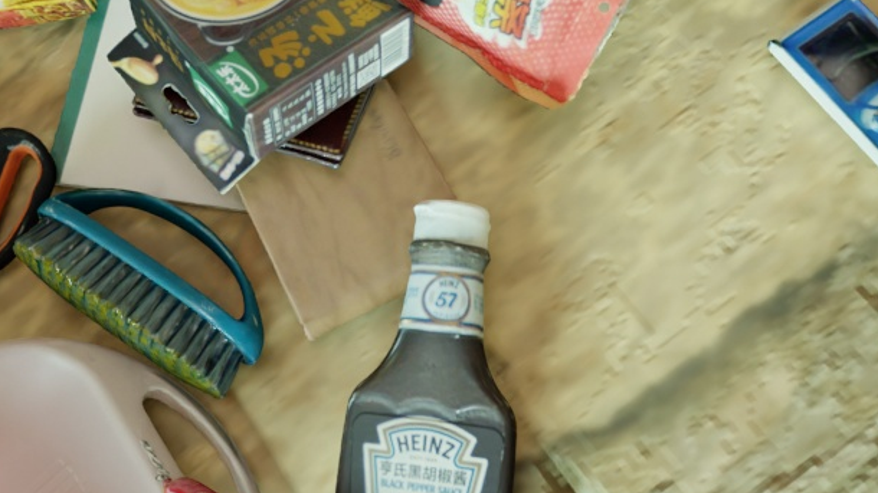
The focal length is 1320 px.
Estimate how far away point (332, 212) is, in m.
0.669
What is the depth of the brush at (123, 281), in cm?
67.6
